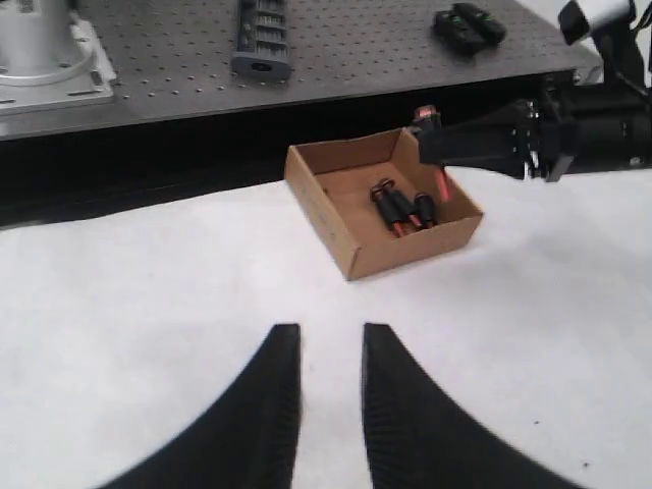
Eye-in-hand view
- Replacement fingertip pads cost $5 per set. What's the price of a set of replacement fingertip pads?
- A set costs $5.
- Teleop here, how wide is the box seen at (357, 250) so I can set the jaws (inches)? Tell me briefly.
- Side to side, the width of the box seen at (357, 250) is about 6 in.
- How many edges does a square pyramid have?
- Eight edges
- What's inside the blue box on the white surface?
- The box is brown, not blue, and it holds a few dark cylindrical items with red parts.
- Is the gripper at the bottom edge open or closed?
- It's open, with a clear gap between the two black fingers.
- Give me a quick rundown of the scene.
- A white surface fills most of the view, with an open container holding some small items near a dark raised platform. The platform has a perforated top with a few objects on it. A black robotic arm reaches in from the right with something in its grip.
